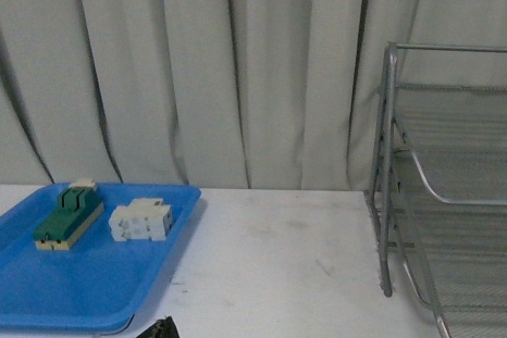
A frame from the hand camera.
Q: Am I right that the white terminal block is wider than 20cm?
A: No.
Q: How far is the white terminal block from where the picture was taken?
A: 60.5cm.
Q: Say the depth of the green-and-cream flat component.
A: 64.0cm.
